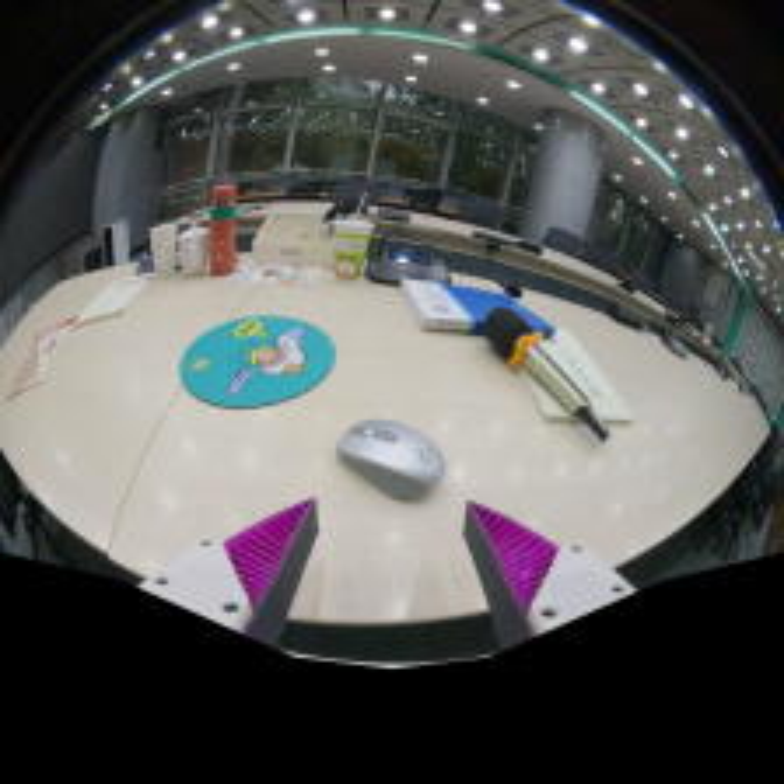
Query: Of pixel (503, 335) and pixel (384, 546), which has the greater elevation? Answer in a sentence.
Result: Pixel (503, 335) is higher.
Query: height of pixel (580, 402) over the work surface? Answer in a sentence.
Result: It's 3.6 cm up.
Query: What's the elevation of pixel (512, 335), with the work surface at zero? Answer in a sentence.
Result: It's 5.4 cm up.
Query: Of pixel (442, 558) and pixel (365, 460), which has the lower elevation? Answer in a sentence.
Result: Pixel (442, 558) is lower.
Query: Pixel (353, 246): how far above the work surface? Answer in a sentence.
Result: It's 8.6 cm up.
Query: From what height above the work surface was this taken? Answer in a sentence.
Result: It's 23.2 cm up.
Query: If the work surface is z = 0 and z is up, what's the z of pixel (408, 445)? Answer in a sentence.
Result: It's 3.5 cm up.
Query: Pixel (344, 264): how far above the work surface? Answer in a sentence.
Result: It's 4.2 cm up.
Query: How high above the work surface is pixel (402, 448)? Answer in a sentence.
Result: It's 3.4 cm up.
